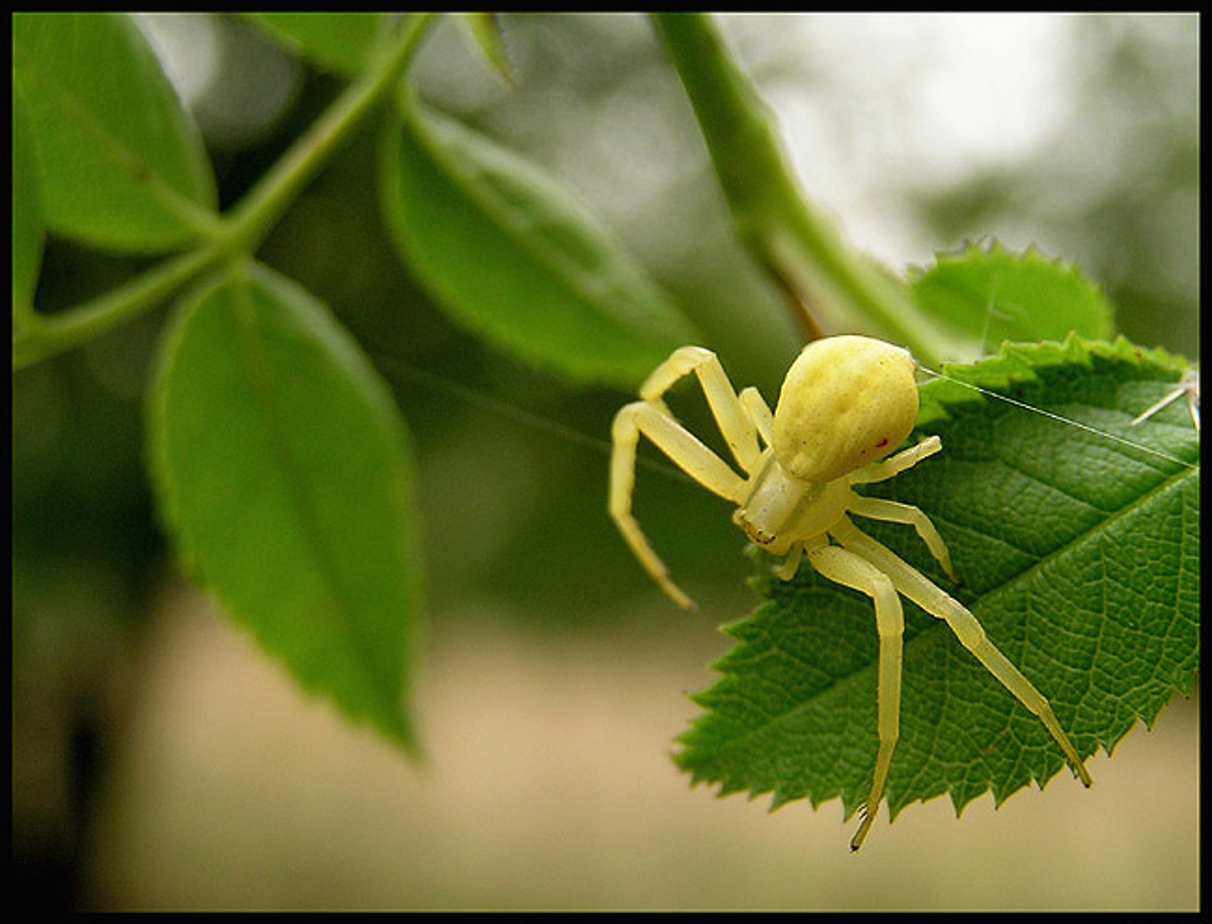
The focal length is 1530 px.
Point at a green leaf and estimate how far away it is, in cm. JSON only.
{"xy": [1024, 580], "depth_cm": 5.0}
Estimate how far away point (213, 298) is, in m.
0.07
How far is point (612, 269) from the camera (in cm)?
7.9
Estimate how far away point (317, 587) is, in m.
0.08
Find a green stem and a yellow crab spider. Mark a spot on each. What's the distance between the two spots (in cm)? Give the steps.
Green stem: at (234, 226), depth ≈ 7.1 cm
Yellow crab spider: at (819, 496), depth ≈ 5.5 cm
Gap in the image plane ≈ 2.8 cm
Depth gap = 7.1 - 5.5 = 1.6 cm
Straight-line distance = √(gap in the image plane² + depth gap²) = √(2.8² + 1.6²) = 3.2 cm
